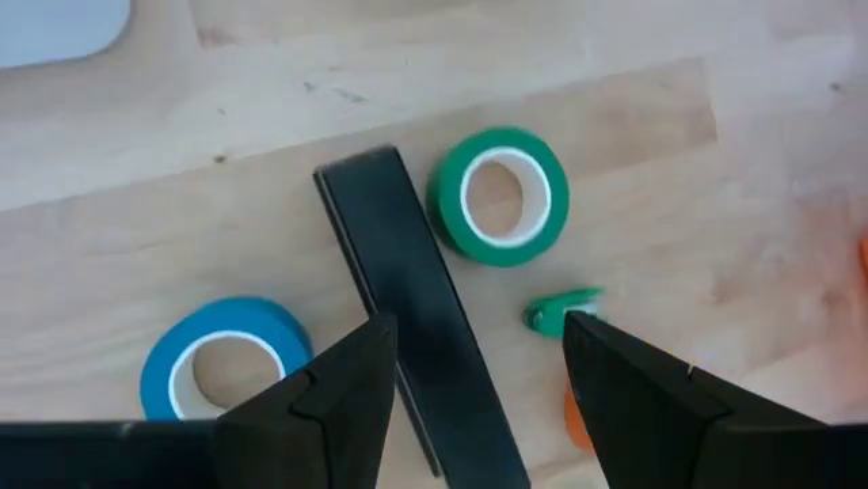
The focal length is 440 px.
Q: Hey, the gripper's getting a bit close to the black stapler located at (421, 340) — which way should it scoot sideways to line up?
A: Left
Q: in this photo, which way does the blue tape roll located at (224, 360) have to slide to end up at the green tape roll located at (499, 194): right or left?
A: Right
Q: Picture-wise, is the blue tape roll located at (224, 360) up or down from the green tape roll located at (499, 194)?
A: Down
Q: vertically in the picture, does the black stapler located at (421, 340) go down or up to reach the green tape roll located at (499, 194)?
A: Up
